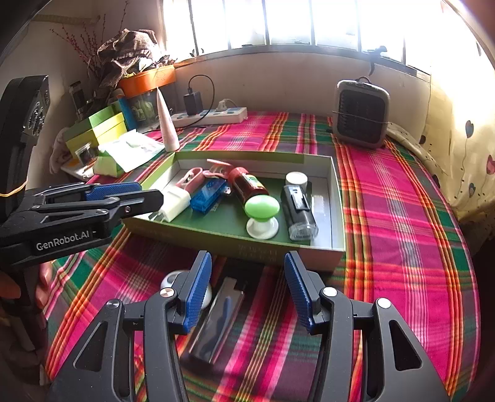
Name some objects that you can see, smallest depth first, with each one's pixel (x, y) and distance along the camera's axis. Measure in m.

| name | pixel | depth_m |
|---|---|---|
| white round object | [168, 281] | 0.143 |
| green and white knob | [261, 210] | 0.175 |
| white round object | [266, 230] | 0.189 |
| green cardboard box | [222, 231] | 0.201 |
| red bottle | [246, 186] | 0.206 |
| blue plastic clip | [203, 200] | 0.219 |
| white round object | [295, 178] | 0.225 |
| gray portable heater | [360, 117] | 0.288 |
| white power strip | [232, 115] | 0.449 |
| black power adapter | [192, 100] | 0.465 |
| green cardboard box | [109, 130] | 0.487 |

